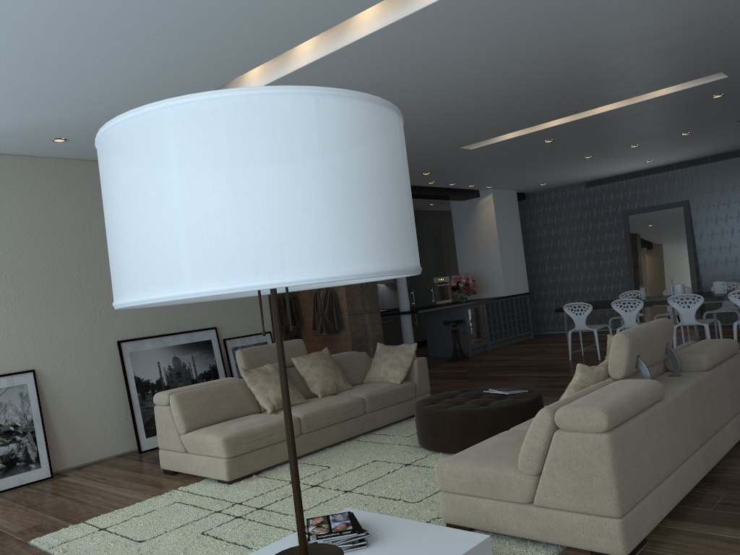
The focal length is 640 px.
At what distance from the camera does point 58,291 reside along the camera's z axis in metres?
6.15

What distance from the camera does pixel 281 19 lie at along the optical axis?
3.80m

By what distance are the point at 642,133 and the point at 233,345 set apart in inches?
237

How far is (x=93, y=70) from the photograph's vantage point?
423cm

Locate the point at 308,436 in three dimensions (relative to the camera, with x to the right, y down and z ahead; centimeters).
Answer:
(-51, 134, 539)

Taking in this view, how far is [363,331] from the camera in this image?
9.40 meters

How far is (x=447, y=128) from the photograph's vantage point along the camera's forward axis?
7014 millimetres

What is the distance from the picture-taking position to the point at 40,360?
597 cm

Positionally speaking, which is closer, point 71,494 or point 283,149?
point 283,149

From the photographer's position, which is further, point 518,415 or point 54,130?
point 54,130

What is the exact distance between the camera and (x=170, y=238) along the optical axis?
118 cm

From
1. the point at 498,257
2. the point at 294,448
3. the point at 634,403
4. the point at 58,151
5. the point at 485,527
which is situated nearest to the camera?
the point at 294,448

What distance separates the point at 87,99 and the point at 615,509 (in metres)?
4.39

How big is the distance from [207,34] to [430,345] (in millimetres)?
8597

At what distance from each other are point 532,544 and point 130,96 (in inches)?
160

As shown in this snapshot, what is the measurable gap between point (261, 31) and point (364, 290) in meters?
5.69

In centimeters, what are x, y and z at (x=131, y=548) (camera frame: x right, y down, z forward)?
(-138, 156, 370)

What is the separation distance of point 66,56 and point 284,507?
10.3 ft

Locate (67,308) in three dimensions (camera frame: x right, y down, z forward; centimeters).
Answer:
(-292, 30, 620)

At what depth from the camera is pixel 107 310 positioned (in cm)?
648

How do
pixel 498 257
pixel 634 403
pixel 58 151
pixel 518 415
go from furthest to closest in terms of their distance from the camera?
pixel 498 257
pixel 58 151
pixel 518 415
pixel 634 403

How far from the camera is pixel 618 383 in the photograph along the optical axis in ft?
11.0

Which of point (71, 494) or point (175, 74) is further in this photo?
point (71, 494)
